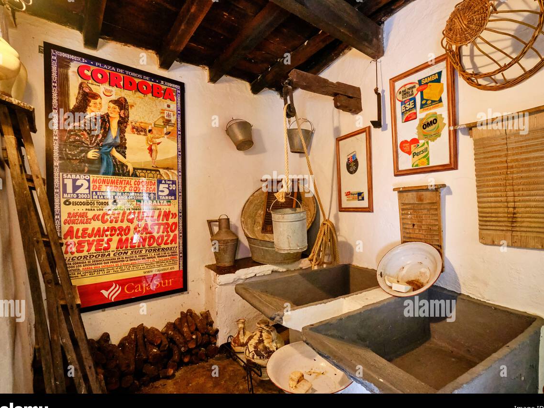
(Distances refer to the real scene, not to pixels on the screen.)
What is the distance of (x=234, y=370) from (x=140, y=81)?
3.05m

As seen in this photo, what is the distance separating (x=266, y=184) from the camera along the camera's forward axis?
3.15 m

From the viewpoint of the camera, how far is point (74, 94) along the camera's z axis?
230 cm

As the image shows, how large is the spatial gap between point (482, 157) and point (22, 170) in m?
2.87

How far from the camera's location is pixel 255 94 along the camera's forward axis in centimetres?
328

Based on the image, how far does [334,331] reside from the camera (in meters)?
1.26

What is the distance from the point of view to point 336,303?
1.59 meters

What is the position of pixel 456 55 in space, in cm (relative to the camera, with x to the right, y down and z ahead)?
(123, -99, 154)

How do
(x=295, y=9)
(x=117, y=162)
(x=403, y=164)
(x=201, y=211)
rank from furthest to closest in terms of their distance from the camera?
(x=201, y=211) → (x=117, y=162) → (x=403, y=164) → (x=295, y=9)

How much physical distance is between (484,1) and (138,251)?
10.5ft

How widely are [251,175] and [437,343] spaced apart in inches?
99.8

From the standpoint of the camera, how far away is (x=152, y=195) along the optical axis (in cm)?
258

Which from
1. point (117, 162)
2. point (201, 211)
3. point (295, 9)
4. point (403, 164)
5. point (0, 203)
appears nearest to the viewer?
point (0, 203)

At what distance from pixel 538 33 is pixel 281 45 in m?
2.05

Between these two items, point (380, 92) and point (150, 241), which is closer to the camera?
point (380, 92)

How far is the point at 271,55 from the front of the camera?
2.76m

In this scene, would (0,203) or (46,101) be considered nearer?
(0,203)

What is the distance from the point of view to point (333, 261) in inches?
97.5

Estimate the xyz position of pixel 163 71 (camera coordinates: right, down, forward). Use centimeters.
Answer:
(-116, -144, 273)

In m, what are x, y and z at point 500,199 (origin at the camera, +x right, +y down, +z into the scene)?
(1.37, -0.03, 1.36)

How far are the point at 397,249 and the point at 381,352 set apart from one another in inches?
29.3

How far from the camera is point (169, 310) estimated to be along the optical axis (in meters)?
2.66

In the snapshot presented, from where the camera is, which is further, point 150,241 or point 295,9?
point 150,241
